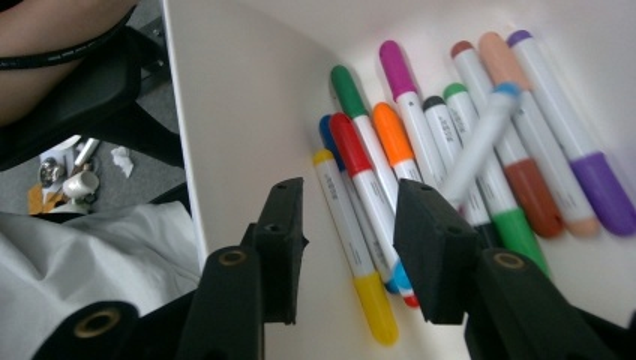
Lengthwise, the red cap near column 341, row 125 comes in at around 0.044 meters.
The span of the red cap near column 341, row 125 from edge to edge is 0.016 meters.
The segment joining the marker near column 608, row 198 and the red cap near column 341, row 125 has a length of 0.156 meters.
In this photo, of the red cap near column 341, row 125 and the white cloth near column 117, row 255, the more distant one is the white cloth.
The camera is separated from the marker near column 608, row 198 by 0.172 meters.
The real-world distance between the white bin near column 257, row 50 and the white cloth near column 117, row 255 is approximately 0.289 meters.
